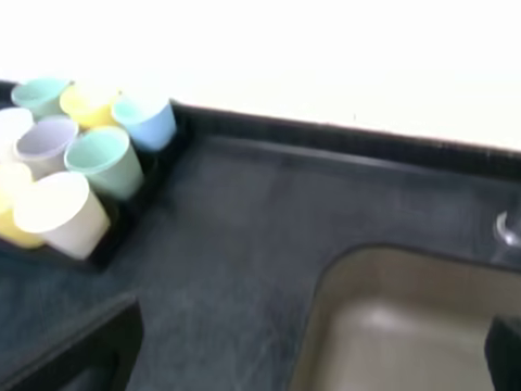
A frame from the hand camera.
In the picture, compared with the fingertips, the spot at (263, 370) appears lower.
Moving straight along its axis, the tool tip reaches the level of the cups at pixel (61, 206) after 0.255 m.
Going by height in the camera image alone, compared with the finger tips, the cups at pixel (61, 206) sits higher.
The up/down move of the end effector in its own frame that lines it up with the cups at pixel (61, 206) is 0.111 m down.
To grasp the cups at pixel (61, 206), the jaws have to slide left.
